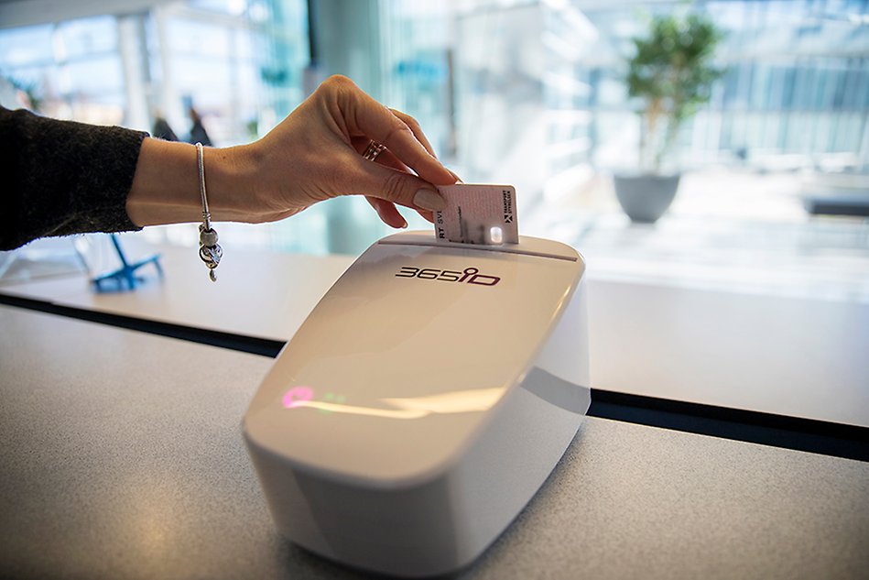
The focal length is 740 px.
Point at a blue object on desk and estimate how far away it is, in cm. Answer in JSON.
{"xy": [125, 269], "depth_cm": 87.3}
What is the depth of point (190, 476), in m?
0.47
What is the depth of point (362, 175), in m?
0.50
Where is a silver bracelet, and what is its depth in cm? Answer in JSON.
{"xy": [205, 227], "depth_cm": 53.4}
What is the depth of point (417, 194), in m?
0.50
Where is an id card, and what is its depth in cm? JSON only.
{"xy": [477, 214], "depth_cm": 50.5}
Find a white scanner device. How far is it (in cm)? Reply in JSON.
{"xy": [422, 402], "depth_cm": 37.5}
